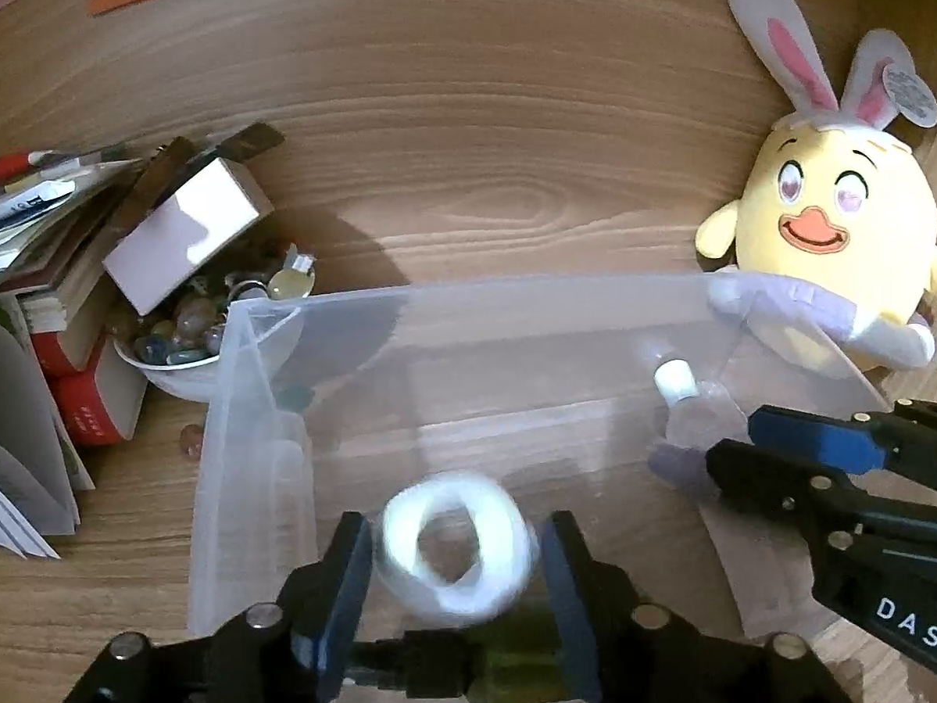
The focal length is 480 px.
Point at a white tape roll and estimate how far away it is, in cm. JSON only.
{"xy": [499, 574], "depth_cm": 10.3}
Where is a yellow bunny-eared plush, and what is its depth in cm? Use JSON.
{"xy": [838, 206], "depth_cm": 19.5}
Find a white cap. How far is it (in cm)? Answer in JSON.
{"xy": [674, 376], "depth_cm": 22.7}
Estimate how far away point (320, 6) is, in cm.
17.1
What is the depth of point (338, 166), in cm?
23.7
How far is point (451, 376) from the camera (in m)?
0.210
